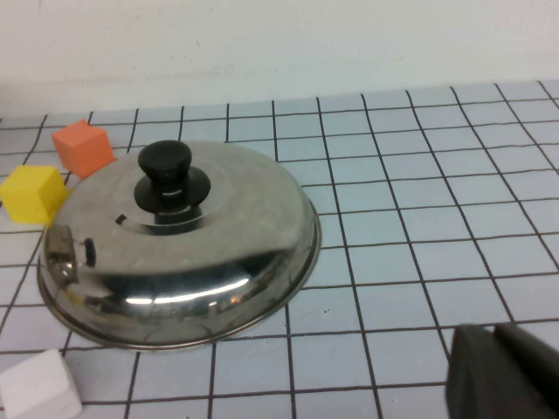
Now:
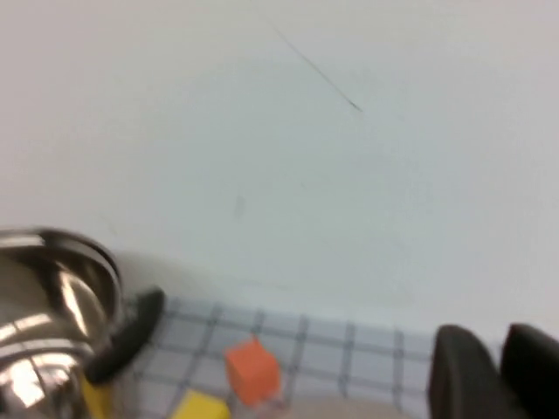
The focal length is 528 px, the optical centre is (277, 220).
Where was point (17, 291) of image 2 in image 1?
out of view
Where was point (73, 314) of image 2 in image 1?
out of view
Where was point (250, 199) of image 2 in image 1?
out of view
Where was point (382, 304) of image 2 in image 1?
[205, 77]
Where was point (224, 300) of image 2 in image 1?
[50, 106]
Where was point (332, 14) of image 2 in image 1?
out of view
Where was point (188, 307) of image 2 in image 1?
[13, 118]
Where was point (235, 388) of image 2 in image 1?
[71, 166]
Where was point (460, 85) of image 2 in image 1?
out of view
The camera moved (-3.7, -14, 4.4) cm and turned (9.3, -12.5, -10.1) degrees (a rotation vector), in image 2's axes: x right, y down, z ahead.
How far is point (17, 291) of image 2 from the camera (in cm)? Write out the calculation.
In image 1: out of view, so can't triangulate
Estimated depth ≈ 48.9 cm
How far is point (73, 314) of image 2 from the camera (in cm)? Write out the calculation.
In image 1: out of view, so can't triangulate
Estimated depth ≈ 48.6 cm
